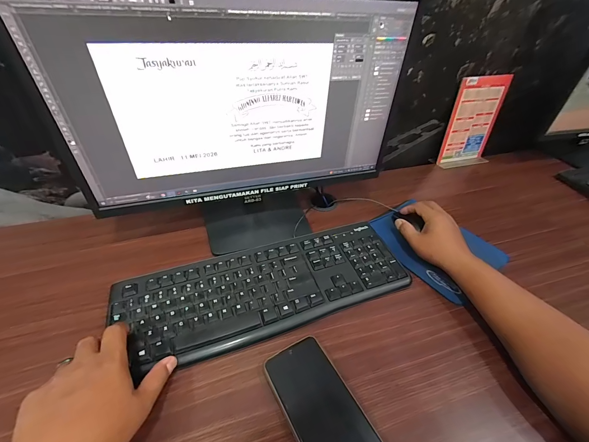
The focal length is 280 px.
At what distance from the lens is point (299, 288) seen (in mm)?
413

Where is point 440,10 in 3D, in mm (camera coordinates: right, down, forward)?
(275, -396, 519)

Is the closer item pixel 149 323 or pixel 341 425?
pixel 341 425

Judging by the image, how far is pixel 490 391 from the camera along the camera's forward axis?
342 millimetres

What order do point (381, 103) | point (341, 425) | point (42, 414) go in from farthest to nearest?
point (381, 103) > point (341, 425) > point (42, 414)

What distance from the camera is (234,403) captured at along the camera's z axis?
31.6cm

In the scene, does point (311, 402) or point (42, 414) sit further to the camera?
point (311, 402)

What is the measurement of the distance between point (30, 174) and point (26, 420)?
0.441 m

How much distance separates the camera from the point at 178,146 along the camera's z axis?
403 millimetres

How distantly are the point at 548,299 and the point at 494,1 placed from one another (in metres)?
0.569

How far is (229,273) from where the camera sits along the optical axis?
0.430 metres

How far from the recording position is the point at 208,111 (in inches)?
15.20

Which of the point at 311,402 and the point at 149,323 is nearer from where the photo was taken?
the point at 311,402

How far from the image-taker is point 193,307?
0.384 metres

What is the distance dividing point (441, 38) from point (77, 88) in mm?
640

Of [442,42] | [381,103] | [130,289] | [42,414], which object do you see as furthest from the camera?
[442,42]

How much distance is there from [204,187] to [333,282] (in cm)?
26.2

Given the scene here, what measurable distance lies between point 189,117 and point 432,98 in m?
0.555

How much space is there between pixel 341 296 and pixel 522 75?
0.796 m

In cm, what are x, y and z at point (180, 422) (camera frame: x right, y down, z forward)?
(-12.5, 22.0, 30.2)

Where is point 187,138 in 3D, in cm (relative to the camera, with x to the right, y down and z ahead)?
(-15.6, -12.0, 40.0)

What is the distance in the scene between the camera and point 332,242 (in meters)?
0.485

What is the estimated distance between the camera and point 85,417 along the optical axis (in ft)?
0.749
